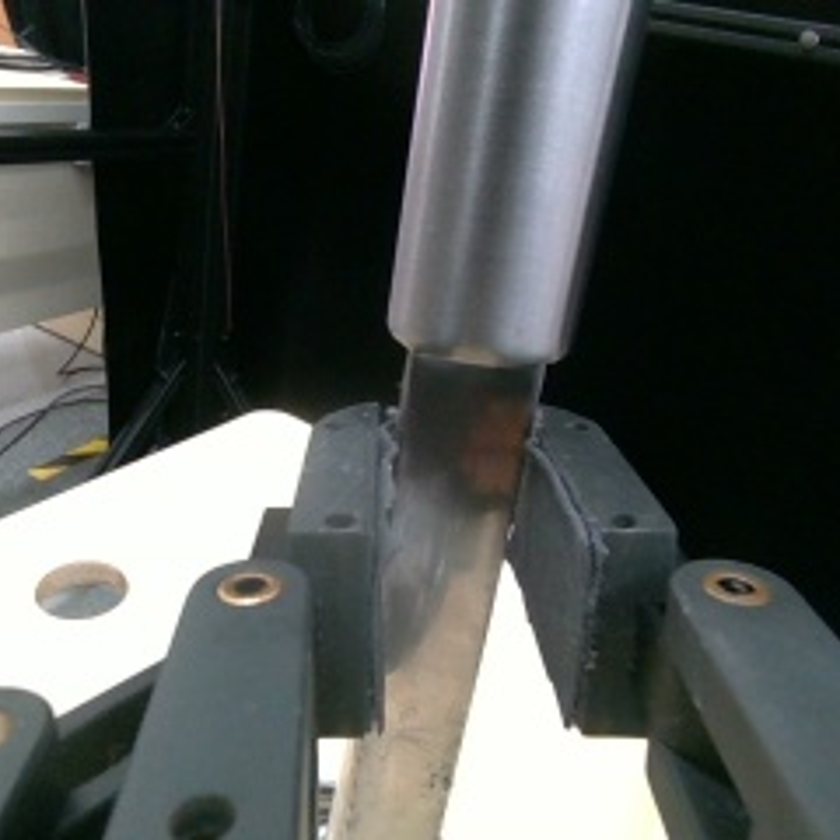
Question: Which side of centre, right or left, is the only one the small round disc at (78, 589) is absent from?
Answer: Right

Question: In this photo, which way should my eyes move to go from the flat shank at (442, 526) to the small round disc at (78, 589), left or right?
Answer: Left

Question: If the screen darkens row by row starting at the bottom, which of the small round disc at (78, 589) or the round handle at (502, 173) goes dark first?
Answer: The small round disc

